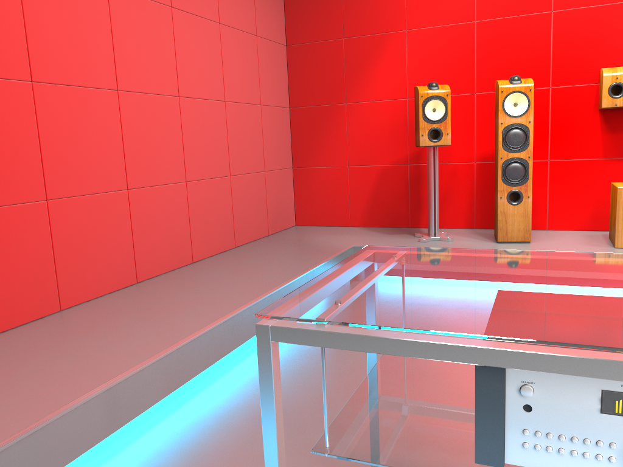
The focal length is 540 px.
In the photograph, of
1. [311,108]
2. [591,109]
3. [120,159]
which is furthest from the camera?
[311,108]

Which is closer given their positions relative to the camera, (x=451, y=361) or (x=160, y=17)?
(x=451, y=361)

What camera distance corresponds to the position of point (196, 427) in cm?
185

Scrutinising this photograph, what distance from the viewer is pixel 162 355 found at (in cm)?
184

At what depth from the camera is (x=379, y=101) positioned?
4.21 meters

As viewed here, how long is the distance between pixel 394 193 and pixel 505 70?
1.19m

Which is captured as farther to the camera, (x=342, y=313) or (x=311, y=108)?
(x=311, y=108)

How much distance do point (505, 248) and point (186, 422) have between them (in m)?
2.25

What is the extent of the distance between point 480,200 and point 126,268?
258cm

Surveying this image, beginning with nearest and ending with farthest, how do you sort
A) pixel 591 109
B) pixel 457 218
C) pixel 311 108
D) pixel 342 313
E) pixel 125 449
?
pixel 342 313, pixel 125 449, pixel 591 109, pixel 457 218, pixel 311 108

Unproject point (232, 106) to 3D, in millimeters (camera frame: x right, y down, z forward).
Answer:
(-544, -870, 3698)

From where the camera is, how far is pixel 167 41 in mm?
3054

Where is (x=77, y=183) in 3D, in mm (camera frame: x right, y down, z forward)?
(-1081, -232, 2493)

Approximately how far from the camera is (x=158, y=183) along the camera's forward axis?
3.01m

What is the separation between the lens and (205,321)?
7.16 ft

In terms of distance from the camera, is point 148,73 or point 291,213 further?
point 291,213

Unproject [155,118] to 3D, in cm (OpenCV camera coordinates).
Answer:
(-86, -63, 298)

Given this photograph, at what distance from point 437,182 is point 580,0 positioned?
151cm

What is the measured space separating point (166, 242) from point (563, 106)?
2.80m

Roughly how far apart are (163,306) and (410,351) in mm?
1903

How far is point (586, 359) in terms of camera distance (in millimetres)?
626

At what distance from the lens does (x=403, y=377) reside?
1.05 m

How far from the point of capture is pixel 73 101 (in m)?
2.46
